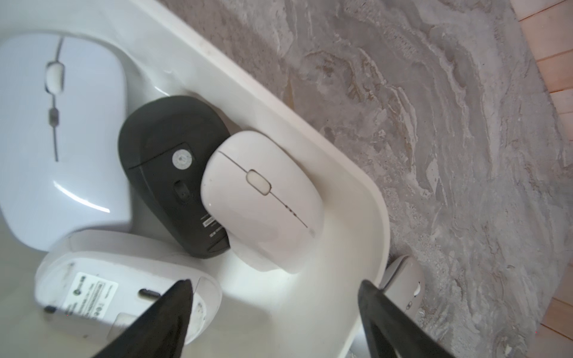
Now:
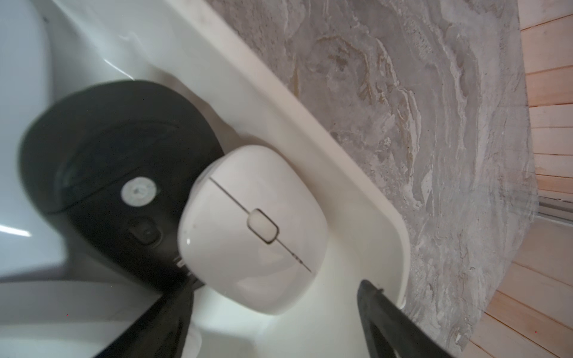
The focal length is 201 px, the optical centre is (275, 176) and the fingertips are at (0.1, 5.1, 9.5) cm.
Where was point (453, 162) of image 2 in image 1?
[460, 150]
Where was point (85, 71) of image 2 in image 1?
[143, 96]
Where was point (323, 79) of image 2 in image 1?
[313, 85]
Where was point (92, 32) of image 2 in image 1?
[148, 70]
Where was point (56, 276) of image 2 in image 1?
[126, 229]
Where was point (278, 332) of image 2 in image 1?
[291, 304]
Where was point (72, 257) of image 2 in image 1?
[135, 217]
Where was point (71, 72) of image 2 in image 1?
[135, 98]
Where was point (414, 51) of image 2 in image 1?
[398, 53]
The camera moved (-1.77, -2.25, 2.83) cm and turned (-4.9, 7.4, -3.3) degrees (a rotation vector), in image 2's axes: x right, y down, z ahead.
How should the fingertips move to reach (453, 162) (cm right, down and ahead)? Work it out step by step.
In image 1: (460, 150)
Lens distortion: small
With the camera's turn undone = (460, 150) rotated by (4.9, -7.4, 3.3) degrees = (420, 145)
Shift in x = 420 − 453 = -33 px
Pixels from centre = 420 − 275 = 145 px
Depth = (focal length × move right − pixels from centre × move ahead) / shift = (201 × (-1.77) − 145 × 2.83) / (-33) = (-355.77 − 410.35) / (-33) = -766.12 / (-33) = 23.2 cm
Right of the camera ≈ 20.7 cm
Down from the camera ≈ -1.6 cm
Offset = (right, down, depth) − fingertips = (20.7, -1.6, 23.2) − (0.1, 5.1, 9.5) = (20.6, -6.7, 13.7) cm
Between the fingers? no
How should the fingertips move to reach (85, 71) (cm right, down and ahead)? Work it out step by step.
In image 1: (143, 96)
Lens distortion: small
With the camera's turn undone = (143, 96) rotated by (4.9, -7.4, 3.3) degrees = (101, 56)
Shift in x = 101 − 85 = 16 px
Pixels from centre = 101 − 275 = -174 px
Depth = (focal length × move right − pixels from centre × move ahead) / shift = (201 × (-1.77) − (-174) × 2.83) / 16 = (-355.77 − (-492.42)) / 16 = 136.65 / 16 = 8.5 cm
Right of the camera ≈ -8.0 cm
Down from the camera ≈ -4.2 cm
Offset = (right, down, depth) − fingertips = (-8.0, -4.2, 8.5) − (0.1, 5.1, 9.5) = (-8.1, -9.3, -1.0) cm
Between the fingers? no
